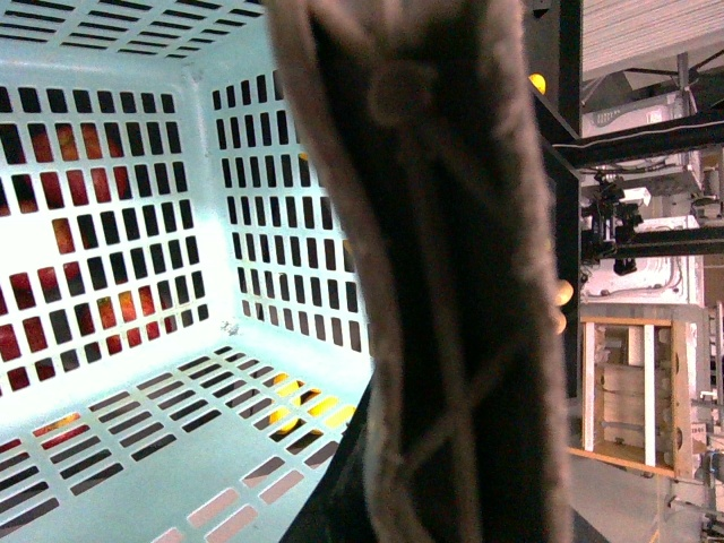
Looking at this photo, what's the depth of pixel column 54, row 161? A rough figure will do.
0.25 m.
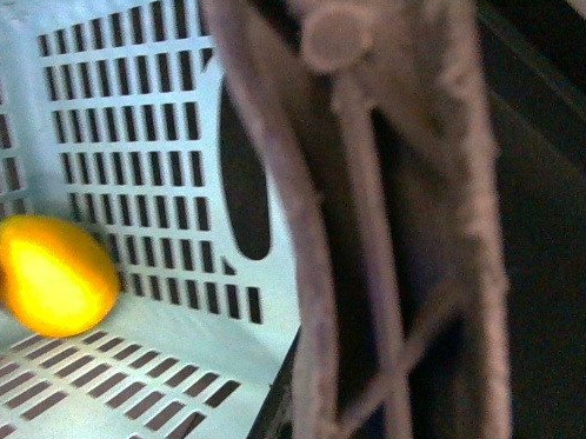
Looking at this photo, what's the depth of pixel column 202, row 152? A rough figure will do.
0.27 m.
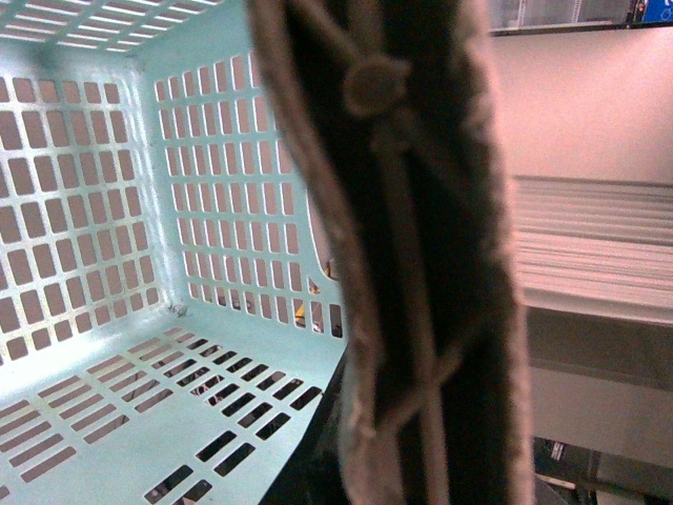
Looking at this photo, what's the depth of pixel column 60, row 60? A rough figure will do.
0.25 m.
